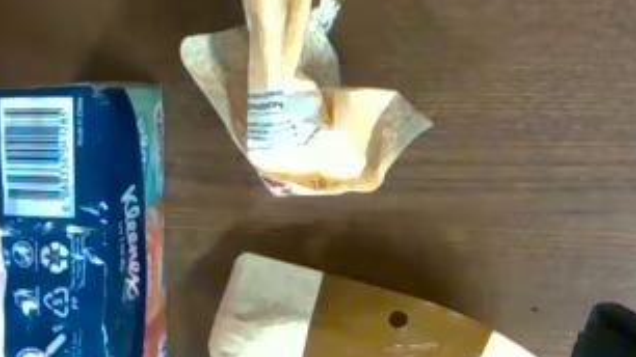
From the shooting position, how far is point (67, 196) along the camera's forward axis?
24.9 cm

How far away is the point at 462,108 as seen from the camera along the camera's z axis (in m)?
0.31

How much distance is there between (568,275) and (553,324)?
2.3cm

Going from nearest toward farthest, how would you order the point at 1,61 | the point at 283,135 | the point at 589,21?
1. the point at 283,135
2. the point at 589,21
3. the point at 1,61

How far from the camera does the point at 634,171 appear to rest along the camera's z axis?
305 mm

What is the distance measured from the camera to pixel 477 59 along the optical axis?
30.4cm

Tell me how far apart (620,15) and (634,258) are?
4.12 inches

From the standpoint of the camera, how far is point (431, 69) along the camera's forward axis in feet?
1.00

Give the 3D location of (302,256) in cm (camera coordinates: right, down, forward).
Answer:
(-0.8, 3.6, 32.0)

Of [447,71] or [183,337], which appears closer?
[447,71]

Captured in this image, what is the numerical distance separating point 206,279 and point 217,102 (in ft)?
0.34

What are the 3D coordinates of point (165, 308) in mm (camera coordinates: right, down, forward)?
(-73, 61, 323)

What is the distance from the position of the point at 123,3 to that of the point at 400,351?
201 millimetres

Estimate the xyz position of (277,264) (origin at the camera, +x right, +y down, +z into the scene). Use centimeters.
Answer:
(-1.8, 3.7, 30.0)

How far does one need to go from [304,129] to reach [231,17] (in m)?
0.09

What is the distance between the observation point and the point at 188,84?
1.033ft

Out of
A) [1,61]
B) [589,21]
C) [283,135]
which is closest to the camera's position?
[283,135]

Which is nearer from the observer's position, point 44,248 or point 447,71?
point 44,248

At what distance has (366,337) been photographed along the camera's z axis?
0.936 ft

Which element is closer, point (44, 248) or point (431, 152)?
point (44, 248)

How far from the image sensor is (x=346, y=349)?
0.29 m

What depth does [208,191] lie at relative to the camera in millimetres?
320

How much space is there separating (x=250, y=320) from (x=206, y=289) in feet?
0.13
